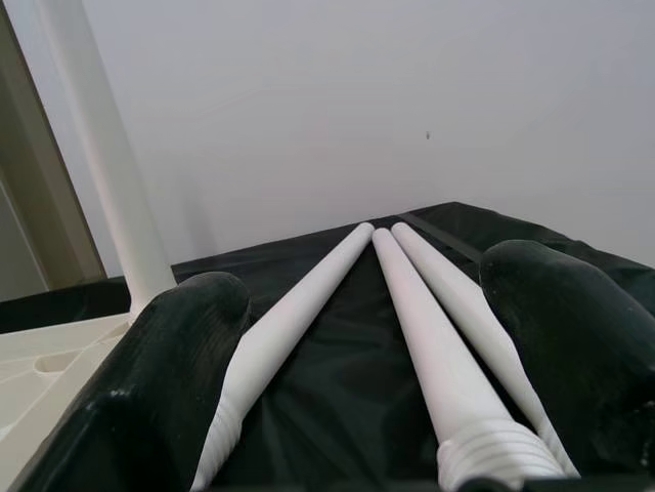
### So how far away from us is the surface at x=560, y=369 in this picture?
It's roughly 71 millimeters from the lens.

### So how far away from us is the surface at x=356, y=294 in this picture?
It's roughly 387 millimeters from the lens.

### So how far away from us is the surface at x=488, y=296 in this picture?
It's roughly 97 millimeters from the lens.

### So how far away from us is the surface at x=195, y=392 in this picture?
It's roughly 70 millimeters from the lens.

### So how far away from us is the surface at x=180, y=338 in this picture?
It's roughly 69 millimeters from the lens.

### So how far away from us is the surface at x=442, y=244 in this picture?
It's roughly 506 millimeters from the lens.

